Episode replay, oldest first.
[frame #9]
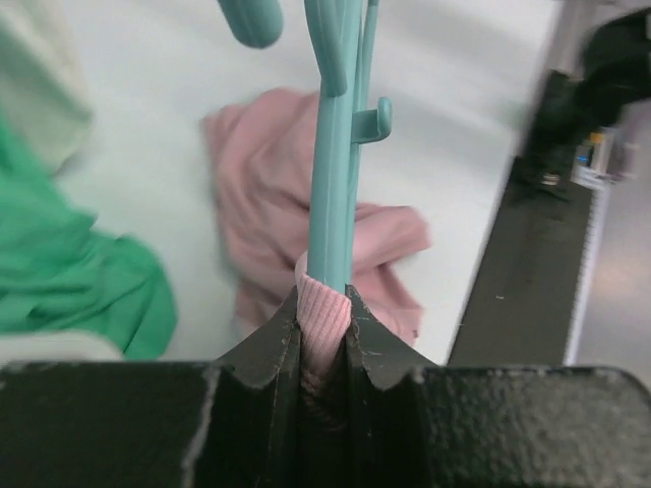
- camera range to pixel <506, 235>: 45.6 centimeters
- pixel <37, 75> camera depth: 31.3 centimeters
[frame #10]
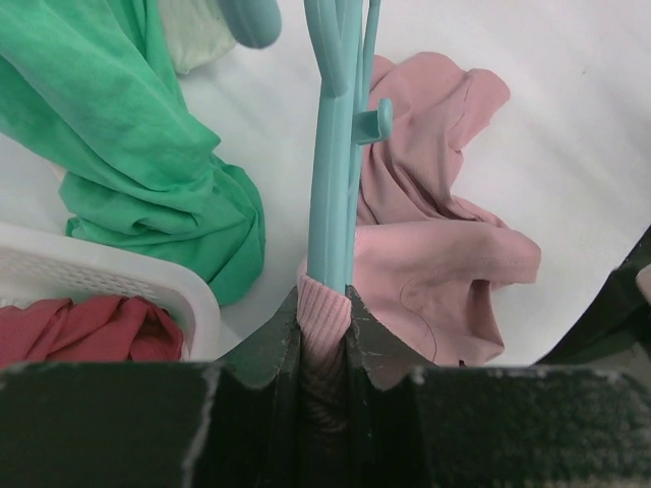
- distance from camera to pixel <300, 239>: 35.7 centimeters
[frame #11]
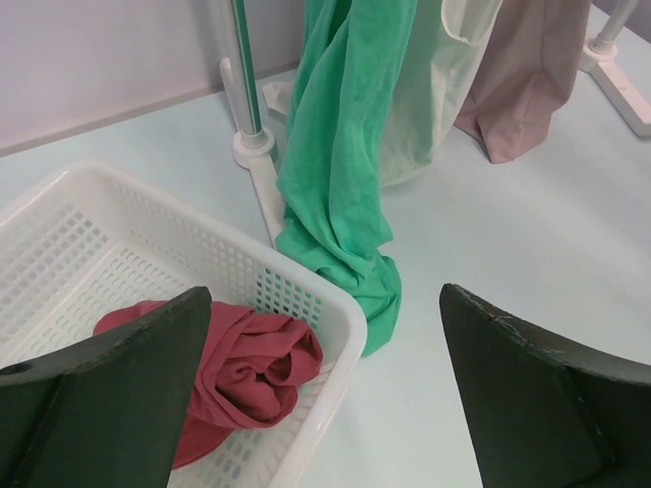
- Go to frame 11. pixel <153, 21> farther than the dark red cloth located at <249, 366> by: 19.9 centimeters
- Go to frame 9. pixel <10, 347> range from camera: 24.0 centimeters
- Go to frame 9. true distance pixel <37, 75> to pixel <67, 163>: 10.2 centimeters
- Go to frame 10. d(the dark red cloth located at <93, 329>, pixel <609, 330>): 45.8 centimeters
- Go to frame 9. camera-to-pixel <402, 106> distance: 49.2 centimeters
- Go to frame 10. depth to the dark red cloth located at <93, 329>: 25.7 centimeters
